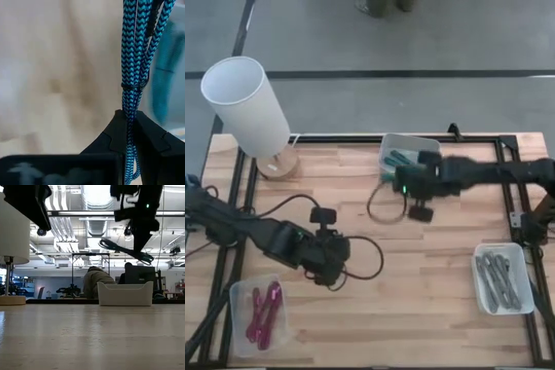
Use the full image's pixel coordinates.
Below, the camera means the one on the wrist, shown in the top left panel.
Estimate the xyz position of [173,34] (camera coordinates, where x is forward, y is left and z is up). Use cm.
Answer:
(26.7, -13.7, 9.9)

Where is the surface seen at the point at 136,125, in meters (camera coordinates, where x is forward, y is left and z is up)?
(0.085, -0.023, -0.017)

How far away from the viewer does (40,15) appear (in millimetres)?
234

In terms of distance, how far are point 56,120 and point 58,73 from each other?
0.067 metres

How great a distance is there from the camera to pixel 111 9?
260 millimetres

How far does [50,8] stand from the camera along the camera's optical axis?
23.7 cm

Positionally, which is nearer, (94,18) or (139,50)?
(139,50)

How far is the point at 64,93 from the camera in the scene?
0.252 m

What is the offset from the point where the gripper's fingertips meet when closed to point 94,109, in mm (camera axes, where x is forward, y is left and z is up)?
(160, 22, -8)

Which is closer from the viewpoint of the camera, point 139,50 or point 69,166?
point 69,166

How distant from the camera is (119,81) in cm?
27.4

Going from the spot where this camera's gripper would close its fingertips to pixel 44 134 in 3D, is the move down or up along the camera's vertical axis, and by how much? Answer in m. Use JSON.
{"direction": "down", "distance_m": 0.041}

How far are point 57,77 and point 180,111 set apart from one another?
0.777 feet

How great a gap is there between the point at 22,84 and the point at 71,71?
0.218ft

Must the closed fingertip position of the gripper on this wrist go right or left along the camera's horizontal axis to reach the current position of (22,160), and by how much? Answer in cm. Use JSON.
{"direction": "left", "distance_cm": 4.0}

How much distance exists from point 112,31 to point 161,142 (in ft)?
0.763

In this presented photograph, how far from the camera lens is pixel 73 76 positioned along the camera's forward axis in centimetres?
25.3

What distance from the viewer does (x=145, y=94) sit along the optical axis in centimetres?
25.5

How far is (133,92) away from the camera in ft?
0.291

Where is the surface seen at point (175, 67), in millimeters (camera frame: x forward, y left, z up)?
(267, -140, 42)

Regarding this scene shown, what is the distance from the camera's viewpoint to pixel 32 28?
23.3cm

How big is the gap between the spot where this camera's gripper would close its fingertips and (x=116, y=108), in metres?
0.171

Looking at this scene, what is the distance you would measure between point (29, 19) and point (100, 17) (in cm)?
9.9

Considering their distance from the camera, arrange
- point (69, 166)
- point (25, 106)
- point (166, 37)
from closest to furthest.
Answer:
point (69, 166)
point (25, 106)
point (166, 37)

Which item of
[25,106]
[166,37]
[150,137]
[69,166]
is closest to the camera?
[69,166]

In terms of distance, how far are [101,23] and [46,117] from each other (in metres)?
0.163
